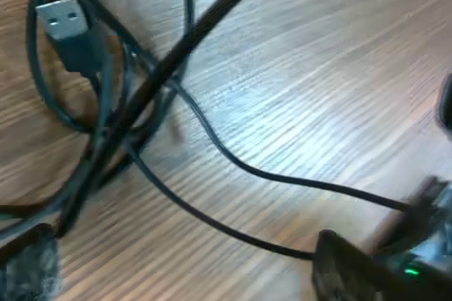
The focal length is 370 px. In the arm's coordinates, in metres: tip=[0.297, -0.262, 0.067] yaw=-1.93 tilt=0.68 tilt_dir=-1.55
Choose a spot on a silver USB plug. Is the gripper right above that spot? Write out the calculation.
Silver USB plug: at (66, 28)
Going straight down, the gripper lands at: (74, 158)
Offset right in the picture: about -0.006 m
Offset up in the picture: about 0.053 m
Picture right, in the arm's axes = (cos(yaw), sin(yaw)) = (cos(-1.93), sin(-1.93)) = (-0.352, -0.936)
Picture up, in the arm's axes = (-sin(yaw), cos(yaw)) = (0.936, -0.352)
Move = offset right * picture right + offset up * picture up = -0.006 * (-0.352, -0.936) + 0.053 * (0.936, -0.352) = (0.052, -0.013) m
Goal = tip + move = (0.297, -0.262) + (0.052, -0.013) = (0.349, -0.275) m
Distance to move = sqrt(0.052^2 + (-0.013)^2) = 0.054 m
Lined up (within 0.02 m)? 0.054 >= 0.02, so no
